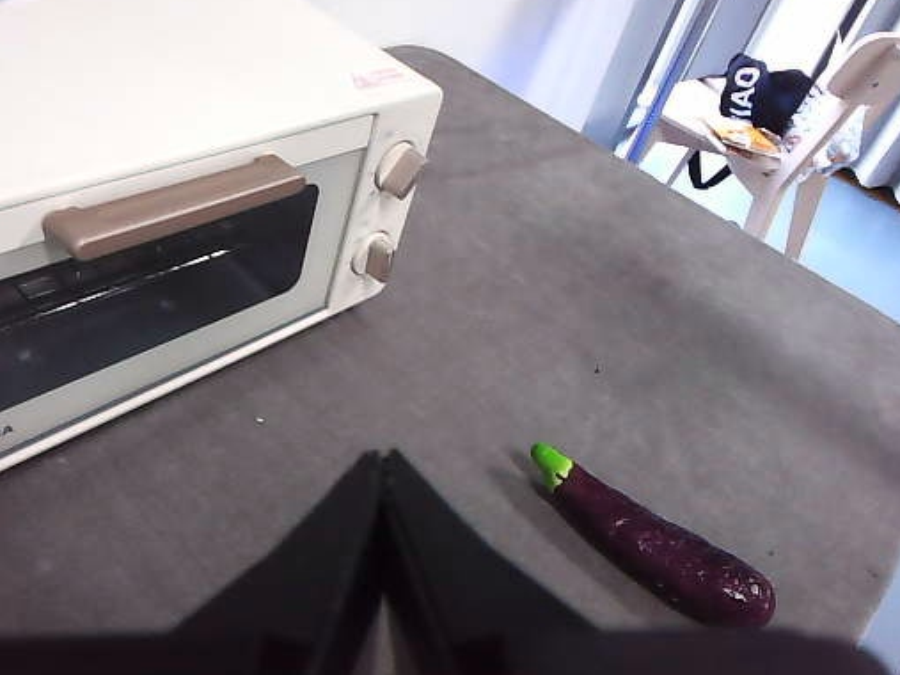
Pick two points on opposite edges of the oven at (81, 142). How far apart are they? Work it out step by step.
Actual size ≈ 24.8 cm
Edges: (15, 1), (191, 379)
Apparent size = √((191 − 15)² + (379 − 1)²) = 417 px
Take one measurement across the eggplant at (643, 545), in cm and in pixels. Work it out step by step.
Actual size ≈ 4.2 cm
Edges: (626, 574), (660, 518)
Apparent size = √((660 − 626)² + (574 − 518)²) = 66 px
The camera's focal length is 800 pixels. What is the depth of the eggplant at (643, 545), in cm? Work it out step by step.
Depth = focal length × actual size / apparent size = 800 × 4.2 / 66 = 50.9 cm
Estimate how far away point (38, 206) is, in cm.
35.6
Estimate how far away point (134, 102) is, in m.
0.423
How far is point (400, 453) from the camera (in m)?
0.555
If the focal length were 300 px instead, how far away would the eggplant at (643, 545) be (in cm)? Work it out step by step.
Depth = focal length × actual size / apparent size = 300 × 4.2 / 66 = 19.1 cm
